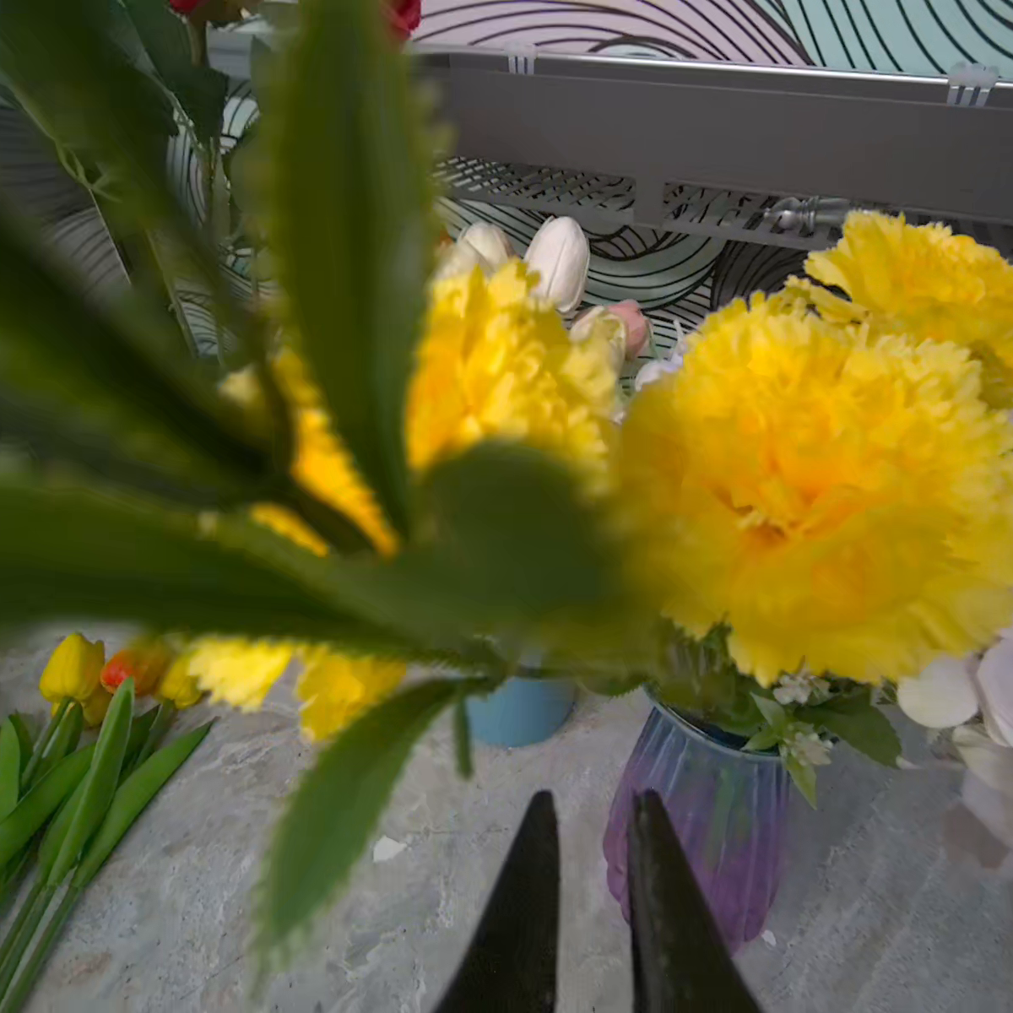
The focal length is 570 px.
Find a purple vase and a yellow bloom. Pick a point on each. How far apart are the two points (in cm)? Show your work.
Purple vase: pixel (723, 789), depth ≈ 26.1 cm
Yellow bloom: pixel (824, 476), depth ≈ 9.4 cm
Gap across the image ≈ 12.9 cm
Depth gap = 26.1 - 9.4 = 16.7 cm
Distance = √(gap across the image² + depth gap²) = √(12.9² + 16.7²) = 21.1 cm
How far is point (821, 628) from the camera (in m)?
0.088
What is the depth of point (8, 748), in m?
0.375
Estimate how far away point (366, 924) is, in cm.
34.8
